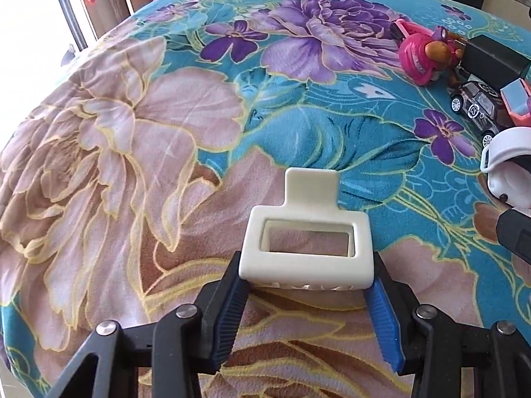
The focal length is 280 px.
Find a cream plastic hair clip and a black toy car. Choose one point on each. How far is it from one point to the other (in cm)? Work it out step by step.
Cream plastic hair clip: at (309, 207), depth: about 12.1 cm
Black toy car: at (474, 100), depth: about 16.6 cm
Offset in the image plane: about 13.8 cm
Depth offset = 16.6 - 12.1 = 4.5 cm
Total distance = sqrt(offset in the image plane^2 + depth offset^2) = sqrt(13.8^2 + 4.5^2) = 14.5 cm
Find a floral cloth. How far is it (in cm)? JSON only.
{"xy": [116, 201], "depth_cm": 14.2}
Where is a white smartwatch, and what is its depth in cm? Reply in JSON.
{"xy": [512, 185], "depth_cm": 13.8}
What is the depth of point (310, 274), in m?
0.10
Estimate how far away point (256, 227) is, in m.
0.11
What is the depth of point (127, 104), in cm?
18.7
